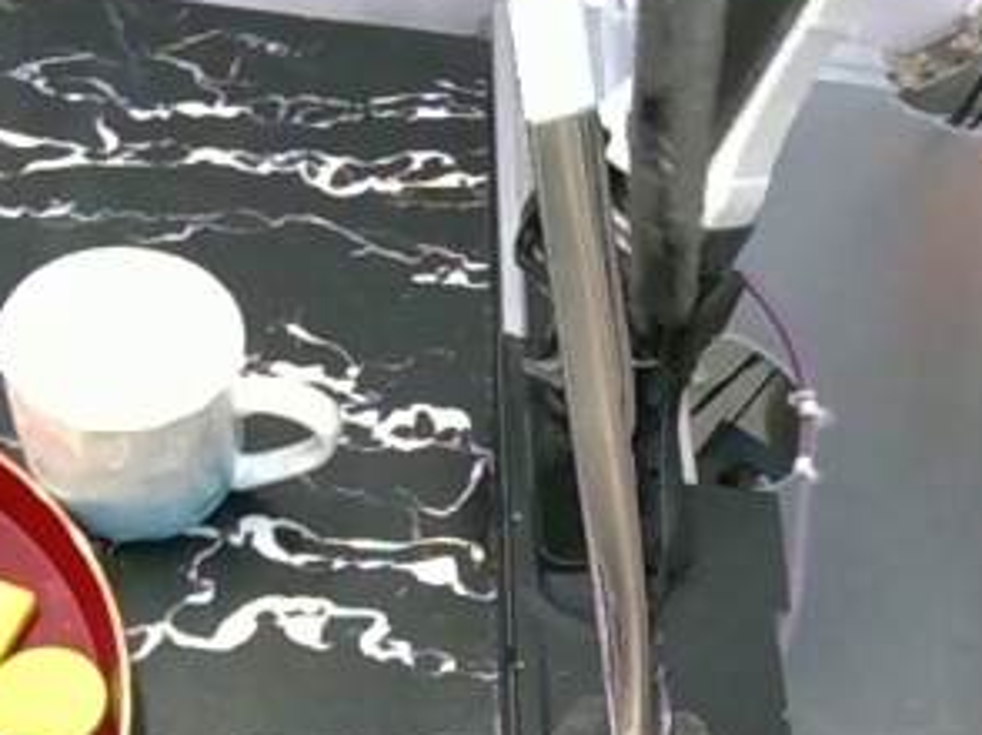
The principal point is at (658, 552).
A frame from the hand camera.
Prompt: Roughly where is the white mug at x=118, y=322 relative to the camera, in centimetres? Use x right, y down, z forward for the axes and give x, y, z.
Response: (-20.4, -8.7, 54.4)

